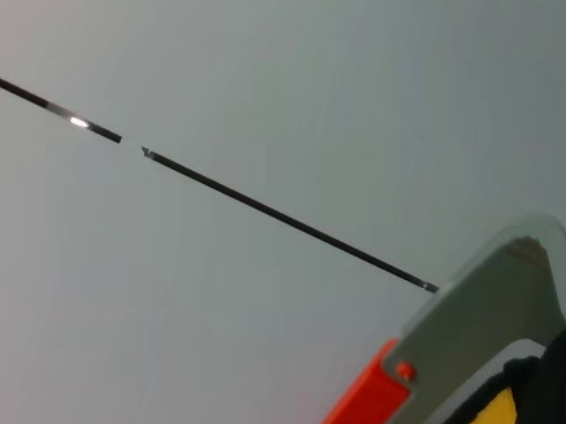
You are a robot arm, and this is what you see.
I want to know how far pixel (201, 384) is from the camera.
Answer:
Approx. 430 mm
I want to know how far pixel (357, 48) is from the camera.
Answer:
Approx. 430 mm
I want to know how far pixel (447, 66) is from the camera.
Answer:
Approx. 436 mm
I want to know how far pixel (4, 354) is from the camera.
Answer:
Approx. 417 mm
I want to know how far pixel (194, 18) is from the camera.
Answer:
Approx. 421 mm
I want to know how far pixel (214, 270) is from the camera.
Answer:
Approx. 428 mm
